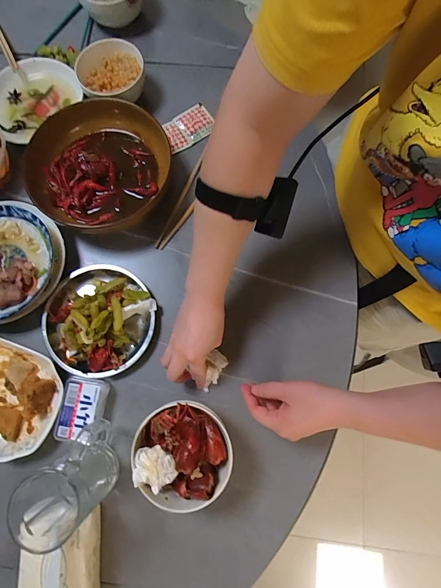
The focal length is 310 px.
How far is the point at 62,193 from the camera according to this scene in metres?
0.494

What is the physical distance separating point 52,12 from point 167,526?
1074 mm

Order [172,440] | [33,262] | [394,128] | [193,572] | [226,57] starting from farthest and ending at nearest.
[226,57]
[33,262]
[193,572]
[172,440]
[394,128]

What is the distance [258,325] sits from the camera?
1.624 feet

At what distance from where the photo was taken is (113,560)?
409 mm

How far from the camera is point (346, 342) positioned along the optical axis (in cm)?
47.7

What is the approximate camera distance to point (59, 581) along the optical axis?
350mm

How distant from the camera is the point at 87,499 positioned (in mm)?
352

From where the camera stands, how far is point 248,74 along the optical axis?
0.880ft

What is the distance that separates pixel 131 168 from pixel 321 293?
14.82 inches

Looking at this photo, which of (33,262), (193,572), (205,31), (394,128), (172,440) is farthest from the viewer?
(205,31)

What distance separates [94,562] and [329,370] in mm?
397

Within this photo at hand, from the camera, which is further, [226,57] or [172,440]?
[226,57]

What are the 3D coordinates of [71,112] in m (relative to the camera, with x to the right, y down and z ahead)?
(-0.246, -0.298, 0.491)

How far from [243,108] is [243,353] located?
32.9 centimetres

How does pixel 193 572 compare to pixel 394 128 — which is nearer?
pixel 394 128

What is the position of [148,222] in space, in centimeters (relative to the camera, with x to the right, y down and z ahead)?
(-12.4, -12.2, 51.7)

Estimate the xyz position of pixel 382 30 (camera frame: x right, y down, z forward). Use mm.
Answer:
(107, -176, 213)

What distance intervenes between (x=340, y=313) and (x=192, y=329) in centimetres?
24.7

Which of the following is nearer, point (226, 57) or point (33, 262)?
point (33, 262)

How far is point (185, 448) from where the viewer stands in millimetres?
346

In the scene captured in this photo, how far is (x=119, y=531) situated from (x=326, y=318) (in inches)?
16.83

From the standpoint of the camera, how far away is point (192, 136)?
56.1cm
